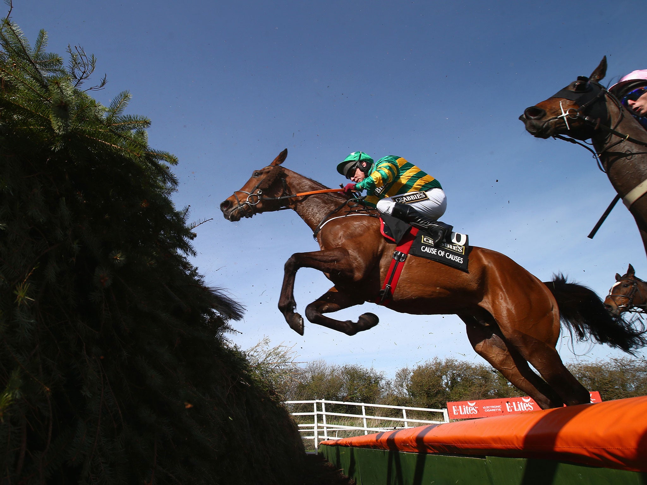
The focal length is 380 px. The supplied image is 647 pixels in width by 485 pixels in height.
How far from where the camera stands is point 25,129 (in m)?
1.90

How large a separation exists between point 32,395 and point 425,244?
312 cm

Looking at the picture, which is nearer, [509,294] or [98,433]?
[98,433]

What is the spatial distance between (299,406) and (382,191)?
1322 centimetres

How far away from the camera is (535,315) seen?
3650 millimetres

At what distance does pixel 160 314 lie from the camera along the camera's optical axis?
223 cm

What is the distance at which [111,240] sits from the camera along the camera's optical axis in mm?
2166

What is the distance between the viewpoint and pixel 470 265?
372cm

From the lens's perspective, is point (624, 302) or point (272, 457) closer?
point (272, 457)

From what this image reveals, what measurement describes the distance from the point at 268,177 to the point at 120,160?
8.05 ft

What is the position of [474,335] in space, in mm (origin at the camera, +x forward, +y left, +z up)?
(4242, -1664, -1023)

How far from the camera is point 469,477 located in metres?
2.42

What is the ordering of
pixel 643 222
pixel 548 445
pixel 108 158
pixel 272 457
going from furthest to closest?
pixel 272 457
pixel 643 222
pixel 108 158
pixel 548 445

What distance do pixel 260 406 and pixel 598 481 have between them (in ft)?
12.5

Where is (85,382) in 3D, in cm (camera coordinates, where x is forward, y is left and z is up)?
(181, 112, -66)

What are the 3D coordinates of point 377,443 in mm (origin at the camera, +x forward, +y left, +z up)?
(4551, -645, -2379)

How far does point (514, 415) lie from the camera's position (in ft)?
6.97

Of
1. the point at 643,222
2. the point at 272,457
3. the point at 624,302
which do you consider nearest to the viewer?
the point at 643,222

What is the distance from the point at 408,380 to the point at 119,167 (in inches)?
936

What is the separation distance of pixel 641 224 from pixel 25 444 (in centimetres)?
382

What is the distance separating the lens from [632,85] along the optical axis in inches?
128

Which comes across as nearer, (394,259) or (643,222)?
(643,222)

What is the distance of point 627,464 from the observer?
4.02 feet
